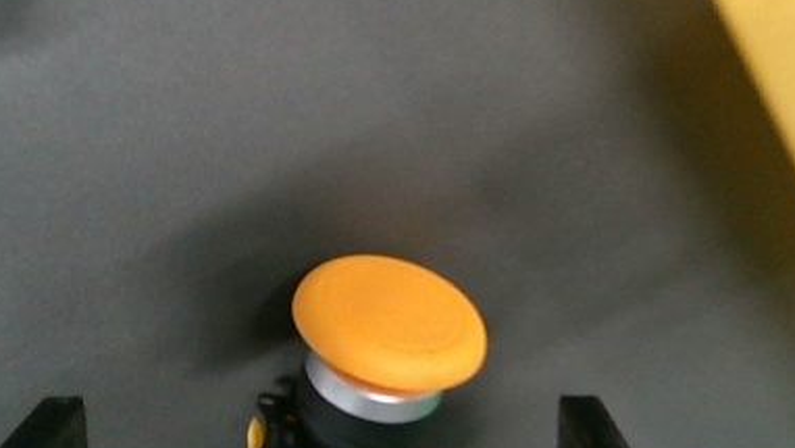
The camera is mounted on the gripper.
width of the orange-yellow cap at column 392, row 326, in mm? No need to be exact. Just the number.
Answer: 38
Need depth of the orange-yellow cap at column 392, row 326 from the camera. (Unit: mm) No need to be exact. Just the number.
Answer: 156
